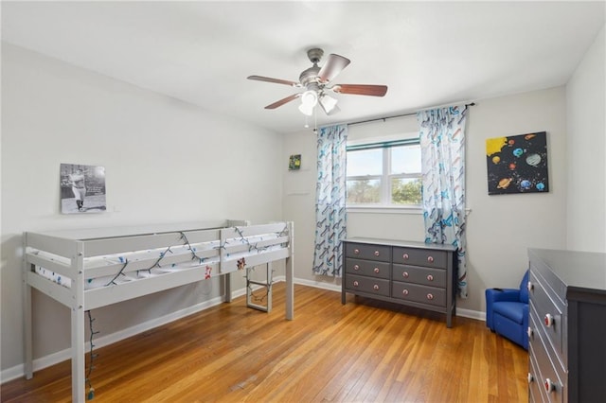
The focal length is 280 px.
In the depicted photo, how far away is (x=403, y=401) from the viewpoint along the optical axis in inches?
71.0

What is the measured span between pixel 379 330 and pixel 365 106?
2.42m

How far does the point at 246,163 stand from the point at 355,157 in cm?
153

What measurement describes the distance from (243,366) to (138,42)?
249 centimetres

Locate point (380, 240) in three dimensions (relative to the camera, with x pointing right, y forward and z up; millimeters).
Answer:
(957, 3523, -487)

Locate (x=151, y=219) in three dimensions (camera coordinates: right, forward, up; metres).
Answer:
(-1.52, 2.85, -0.18)

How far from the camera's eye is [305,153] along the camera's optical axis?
4352 mm

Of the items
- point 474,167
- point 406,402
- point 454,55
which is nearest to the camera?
point 406,402

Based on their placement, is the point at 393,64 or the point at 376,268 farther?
the point at 376,268

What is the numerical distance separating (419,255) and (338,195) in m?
1.38

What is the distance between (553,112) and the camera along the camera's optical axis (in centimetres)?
275

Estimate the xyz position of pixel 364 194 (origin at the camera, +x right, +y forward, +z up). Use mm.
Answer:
(847, 3943, 99)

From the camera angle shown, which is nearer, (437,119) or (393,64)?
(393,64)

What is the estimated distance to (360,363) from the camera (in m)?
2.22

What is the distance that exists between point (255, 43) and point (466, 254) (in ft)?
9.75

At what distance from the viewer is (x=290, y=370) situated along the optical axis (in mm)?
2123

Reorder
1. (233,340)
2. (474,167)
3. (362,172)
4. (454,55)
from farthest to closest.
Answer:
1. (362,172)
2. (474,167)
3. (233,340)
4. (454,55)

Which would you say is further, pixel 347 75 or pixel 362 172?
pixel 362 172

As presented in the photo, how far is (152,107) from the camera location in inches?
112

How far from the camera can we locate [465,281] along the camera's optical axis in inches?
123

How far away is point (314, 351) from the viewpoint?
2400 mm

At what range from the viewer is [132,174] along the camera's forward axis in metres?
2.71

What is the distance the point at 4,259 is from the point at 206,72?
2.04m
